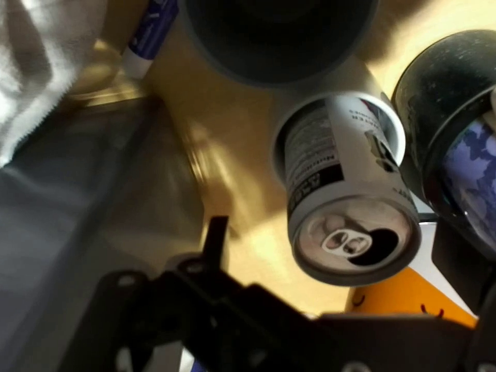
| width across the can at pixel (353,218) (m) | 0.057 |
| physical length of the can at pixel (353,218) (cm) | 10.6 |
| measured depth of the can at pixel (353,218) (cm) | 17.4 |
